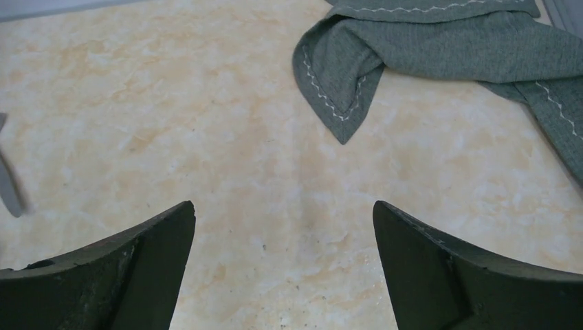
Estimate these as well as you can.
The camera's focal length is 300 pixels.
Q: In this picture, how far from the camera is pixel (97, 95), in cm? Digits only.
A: 43.2
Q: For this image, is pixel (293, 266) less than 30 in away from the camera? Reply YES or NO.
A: YES
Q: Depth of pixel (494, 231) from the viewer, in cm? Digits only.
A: 30.7
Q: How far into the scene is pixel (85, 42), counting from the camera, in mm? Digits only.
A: 470
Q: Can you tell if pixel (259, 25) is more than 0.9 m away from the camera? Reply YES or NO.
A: NO
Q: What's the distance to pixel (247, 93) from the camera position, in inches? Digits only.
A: 15.7
